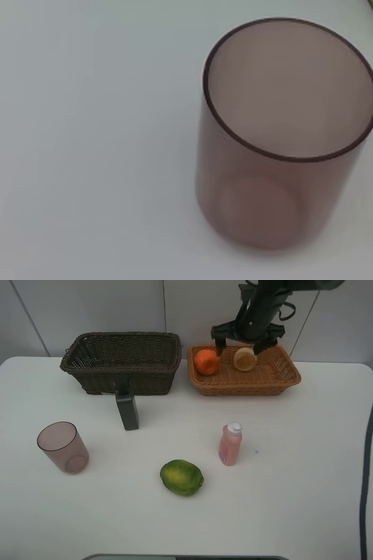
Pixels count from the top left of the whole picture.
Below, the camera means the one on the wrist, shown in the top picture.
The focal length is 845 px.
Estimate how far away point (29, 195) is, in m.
0.395
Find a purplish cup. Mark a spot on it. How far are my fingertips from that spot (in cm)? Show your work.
Where the fingertips would meet: pixel (159, 220), depth: about 12.4 cm
Purplish cup: pixel (289, 136), depth: about 39.6 cm
Forward = object depth - fingertip depth = 39.6 - 12.4 = 27.2 cm
Right of the fingertips: about 6.8 cm
Down from the fingertips: about 2.7 cm
Straight-line distance = sqrt(forward^2 + right^2 + down^2) = sqrt(27.2^2 + 6.8^2 + 2.7^2) = 28.2 cm
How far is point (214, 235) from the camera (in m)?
0.385
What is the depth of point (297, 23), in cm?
35.2
